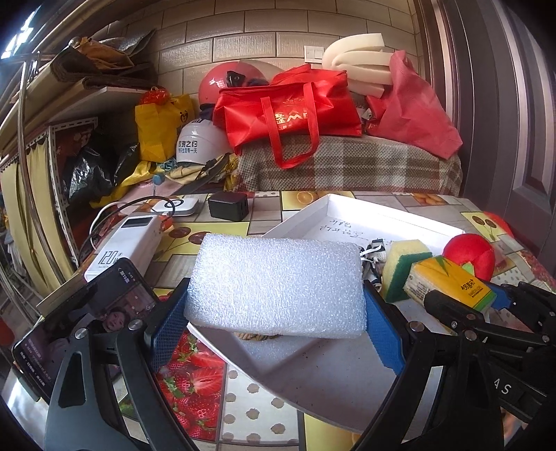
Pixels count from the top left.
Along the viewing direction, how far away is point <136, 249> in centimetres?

22.5 centimeters

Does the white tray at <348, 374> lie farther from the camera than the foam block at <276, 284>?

Yes

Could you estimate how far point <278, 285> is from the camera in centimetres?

10.0 centimeters

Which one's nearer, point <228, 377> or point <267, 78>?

Point <228, 377>

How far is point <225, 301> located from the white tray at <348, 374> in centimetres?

11.8 centimeters

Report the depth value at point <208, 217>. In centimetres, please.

38.6 centimeters

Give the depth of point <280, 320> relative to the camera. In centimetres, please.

9.0 centimeters

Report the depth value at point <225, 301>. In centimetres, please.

9.5 centimeters

